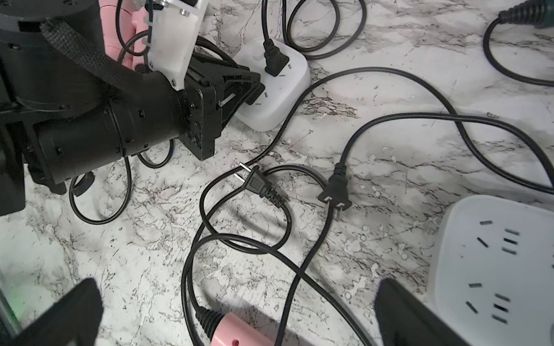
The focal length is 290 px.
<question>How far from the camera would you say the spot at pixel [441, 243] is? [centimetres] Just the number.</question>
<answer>23.9</answer>
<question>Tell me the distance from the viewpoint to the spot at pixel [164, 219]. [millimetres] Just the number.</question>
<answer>339</answer>
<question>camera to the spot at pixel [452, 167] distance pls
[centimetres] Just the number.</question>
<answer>28.2</answer>
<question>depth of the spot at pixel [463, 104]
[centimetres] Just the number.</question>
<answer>29.7</answer>
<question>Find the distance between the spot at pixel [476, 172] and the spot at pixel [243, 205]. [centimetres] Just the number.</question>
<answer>21.8</answer>
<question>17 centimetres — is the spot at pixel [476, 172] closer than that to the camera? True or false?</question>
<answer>false</answer>
